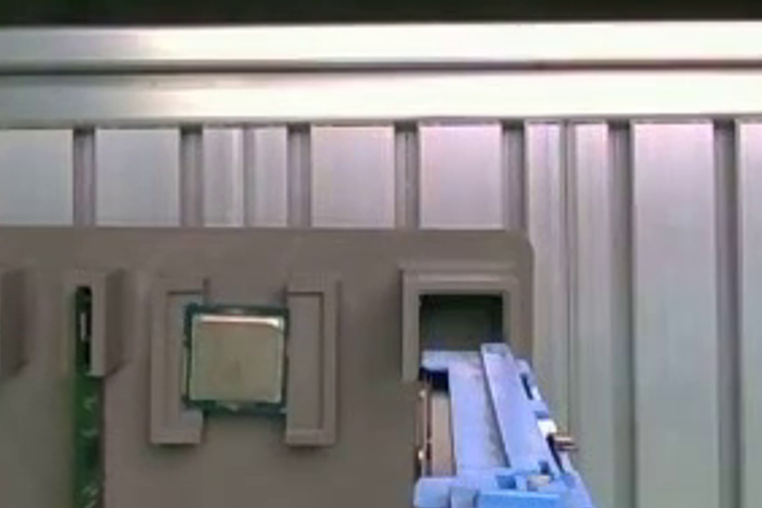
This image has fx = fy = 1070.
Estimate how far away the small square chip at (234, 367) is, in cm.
37.4
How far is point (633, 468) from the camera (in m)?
0.395
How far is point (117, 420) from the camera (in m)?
0.380
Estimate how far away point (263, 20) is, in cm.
122.2
